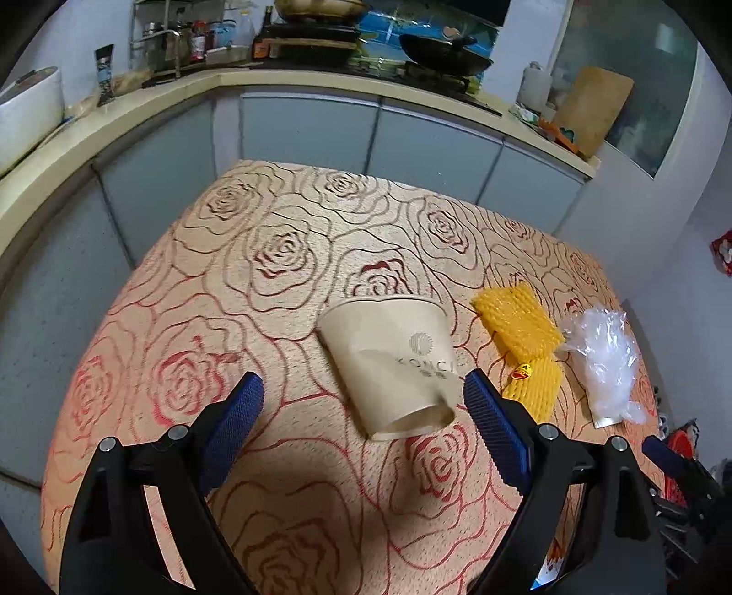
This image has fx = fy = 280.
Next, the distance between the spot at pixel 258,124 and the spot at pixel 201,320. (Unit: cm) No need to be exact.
65 centimetres
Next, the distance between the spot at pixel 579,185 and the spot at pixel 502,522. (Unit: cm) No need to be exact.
102 centimetres
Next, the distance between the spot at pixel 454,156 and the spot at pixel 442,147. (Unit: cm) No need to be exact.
5 centimetres
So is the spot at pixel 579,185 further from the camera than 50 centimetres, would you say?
yes
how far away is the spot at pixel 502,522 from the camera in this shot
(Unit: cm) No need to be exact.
13 centimetres
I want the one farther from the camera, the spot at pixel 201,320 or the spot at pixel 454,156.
the spot at pixel 454,156
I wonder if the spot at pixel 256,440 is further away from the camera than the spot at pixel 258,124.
no
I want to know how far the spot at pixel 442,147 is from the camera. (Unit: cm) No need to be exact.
66 centimetres
